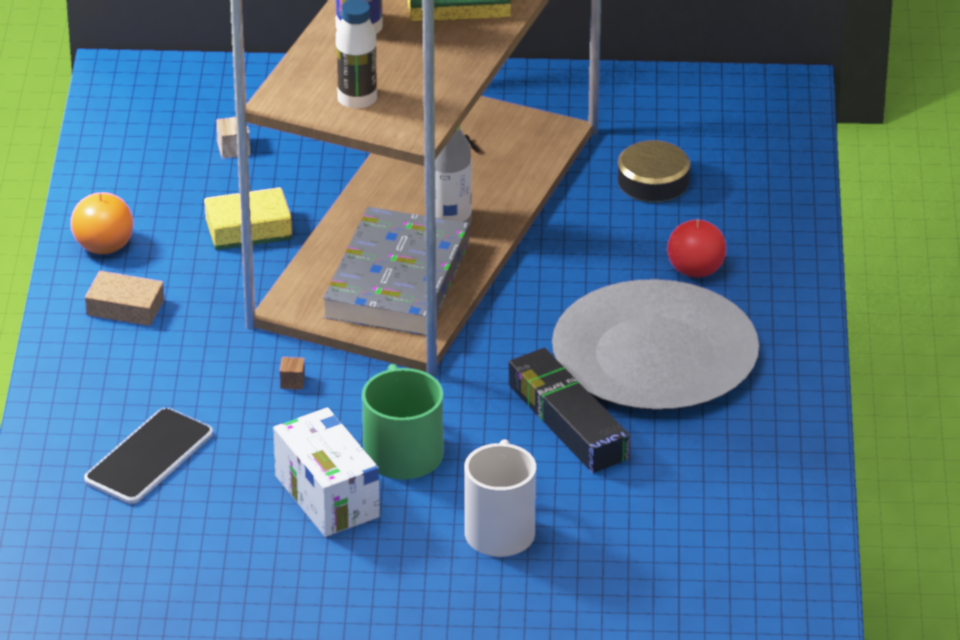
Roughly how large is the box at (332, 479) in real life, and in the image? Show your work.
Real span ≈ 13.6 cm
Edges: (287, 423), (366, 521)
Apparent span = √((366 − 287)² + (521 − 423)²) = 126 px
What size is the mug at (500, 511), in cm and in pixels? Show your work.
Real span ≈ 11.8 cm
Edges: (500, 443), (500, 555)
Apparent span = 555 − 443 = 112 px
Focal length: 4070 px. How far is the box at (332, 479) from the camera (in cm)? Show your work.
Distance = focal length × real span ÷ apparent span = 4070 × 13.6 ÷ 126 = 439.3 cm
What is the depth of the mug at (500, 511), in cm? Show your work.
Distance = focal length × real span ÷ apparent span = 4070 × 11.8 ÷ 112 = 428.8 cm
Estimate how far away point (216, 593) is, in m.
4.254
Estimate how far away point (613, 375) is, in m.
4.531
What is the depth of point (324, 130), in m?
4.393
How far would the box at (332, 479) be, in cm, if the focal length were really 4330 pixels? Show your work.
Distance = focal length × real span ÷ apparent span = 4330 × 13.6 ÷ 126 = 467.4 cm
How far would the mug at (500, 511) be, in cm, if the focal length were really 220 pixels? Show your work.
Distance = focal length × real span ÷ apparent span = 220 × 11.8 ÷ 112 = 23.2 cm
